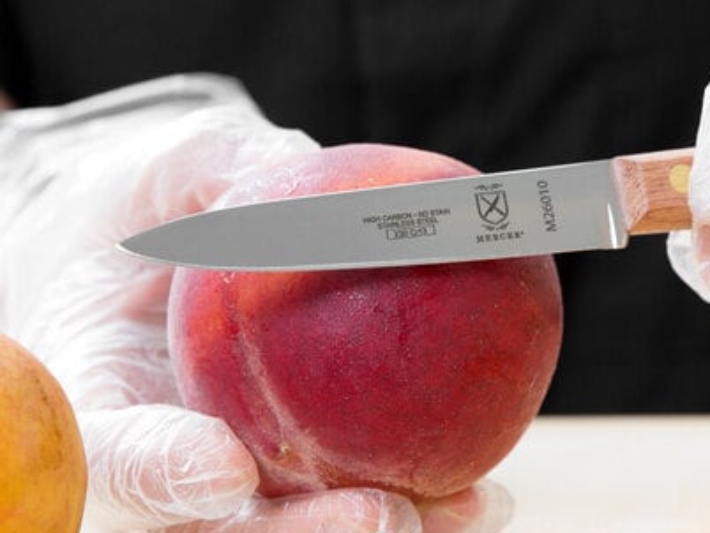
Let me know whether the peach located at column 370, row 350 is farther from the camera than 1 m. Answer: No
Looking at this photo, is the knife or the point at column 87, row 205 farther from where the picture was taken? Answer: The point at column 87, row 205
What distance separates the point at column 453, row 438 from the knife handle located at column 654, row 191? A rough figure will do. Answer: 0.08 m
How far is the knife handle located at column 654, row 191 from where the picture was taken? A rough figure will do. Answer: 0.60 m
